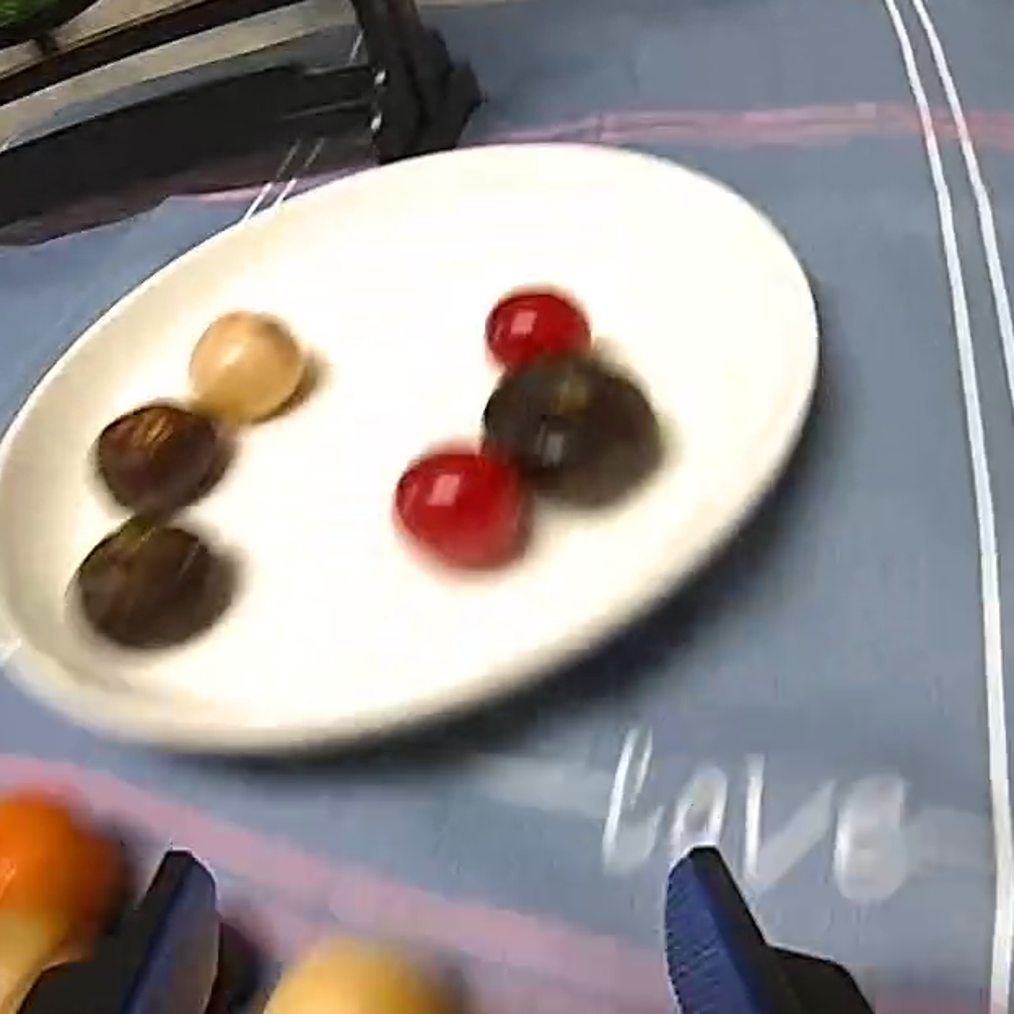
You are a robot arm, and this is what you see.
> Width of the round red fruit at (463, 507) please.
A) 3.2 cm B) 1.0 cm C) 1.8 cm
A) 3.2 cm
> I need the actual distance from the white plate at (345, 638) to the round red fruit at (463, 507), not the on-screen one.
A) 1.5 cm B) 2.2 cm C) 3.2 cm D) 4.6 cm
D) 4.6 cm
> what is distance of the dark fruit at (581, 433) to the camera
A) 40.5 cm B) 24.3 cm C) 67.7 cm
B) 24.3 cm
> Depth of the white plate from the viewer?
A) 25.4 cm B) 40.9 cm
A) 25.4 cm
